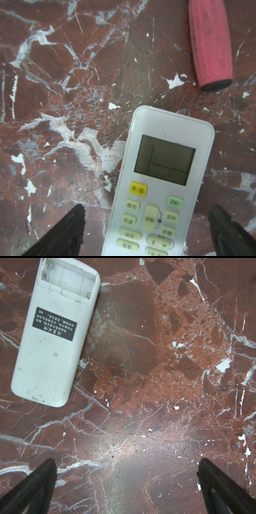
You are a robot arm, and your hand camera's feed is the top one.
### Is the red screwdriver handle at 210,44 within a radius of 21 centimeters around the gripper fingertips? Reply YES or NO.
YES

### Project the fingertip-to-face-up remote at 162,177 vector onto the approach axis: how long is it, in cm? Digits only.
1.1

### Must the jaws be moved left so they line up with the face-up remote at 162,177? Reply YES or NO.
NO

